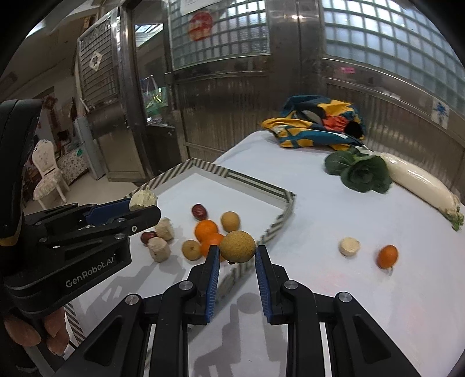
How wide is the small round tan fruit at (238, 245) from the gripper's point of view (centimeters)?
2.4 cm
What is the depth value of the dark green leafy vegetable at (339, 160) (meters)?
0.336 m
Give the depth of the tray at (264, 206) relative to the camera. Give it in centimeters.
27.8 cm
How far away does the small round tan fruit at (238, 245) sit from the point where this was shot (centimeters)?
11.6 cm
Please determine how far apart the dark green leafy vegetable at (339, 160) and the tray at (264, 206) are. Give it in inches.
8.6 in
